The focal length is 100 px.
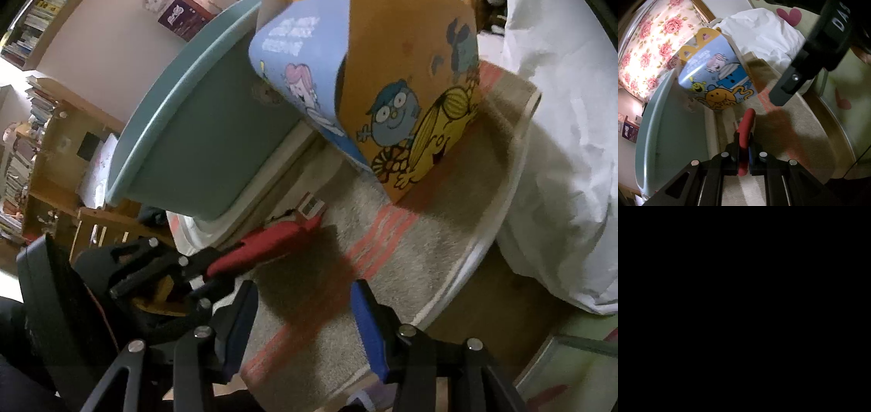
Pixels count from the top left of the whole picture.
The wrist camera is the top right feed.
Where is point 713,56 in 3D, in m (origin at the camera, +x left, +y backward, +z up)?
(0.050, -0.143, 0.090)

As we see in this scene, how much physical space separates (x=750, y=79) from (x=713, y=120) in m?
0.142

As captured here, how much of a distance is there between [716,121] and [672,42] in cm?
97.6

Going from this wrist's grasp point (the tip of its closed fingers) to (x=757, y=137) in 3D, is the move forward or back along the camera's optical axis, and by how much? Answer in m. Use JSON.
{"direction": "forward", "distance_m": 0.048}

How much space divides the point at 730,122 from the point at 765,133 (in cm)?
9.0

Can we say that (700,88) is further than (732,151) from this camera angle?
Yes

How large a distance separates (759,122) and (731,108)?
85 millimetres

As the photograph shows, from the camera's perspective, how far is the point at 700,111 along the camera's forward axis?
262 millimetres

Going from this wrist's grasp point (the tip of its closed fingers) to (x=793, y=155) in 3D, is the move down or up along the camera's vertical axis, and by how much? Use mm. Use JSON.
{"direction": "down", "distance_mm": 41}

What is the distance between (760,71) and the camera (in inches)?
10.25

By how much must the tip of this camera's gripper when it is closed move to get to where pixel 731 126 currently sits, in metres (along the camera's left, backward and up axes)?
(0.026, -0.090, -0.003)

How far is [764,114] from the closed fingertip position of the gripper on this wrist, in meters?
0.083

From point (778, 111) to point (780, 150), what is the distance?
7.5 centimetres

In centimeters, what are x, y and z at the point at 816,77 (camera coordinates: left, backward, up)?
(-56.9, -55.3, 24.8)

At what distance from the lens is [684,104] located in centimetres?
19.9

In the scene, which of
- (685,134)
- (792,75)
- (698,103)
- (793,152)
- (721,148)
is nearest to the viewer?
(792,75)

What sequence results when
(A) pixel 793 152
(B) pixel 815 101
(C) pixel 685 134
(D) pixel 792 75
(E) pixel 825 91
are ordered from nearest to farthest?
(D) pixel 792 75
(A) pixel 793 152
(C) pixel 685 134
(E) pixel 825 91
(B) pixel 815 101

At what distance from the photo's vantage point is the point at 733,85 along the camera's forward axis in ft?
0.614

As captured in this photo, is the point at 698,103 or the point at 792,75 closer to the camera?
the point at 792,75

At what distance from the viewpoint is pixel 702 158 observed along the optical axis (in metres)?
0.176

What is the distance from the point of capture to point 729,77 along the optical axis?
170mm

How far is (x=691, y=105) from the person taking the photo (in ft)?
0.756

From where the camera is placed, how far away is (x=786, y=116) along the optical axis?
0.564 feet

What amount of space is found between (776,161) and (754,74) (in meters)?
0.242

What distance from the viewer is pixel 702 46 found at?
0.162 metres

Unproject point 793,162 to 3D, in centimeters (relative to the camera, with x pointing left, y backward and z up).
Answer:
(-4.2, -6.4, -4.4)

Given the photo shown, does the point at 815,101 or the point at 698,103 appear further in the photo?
the point at 815,101
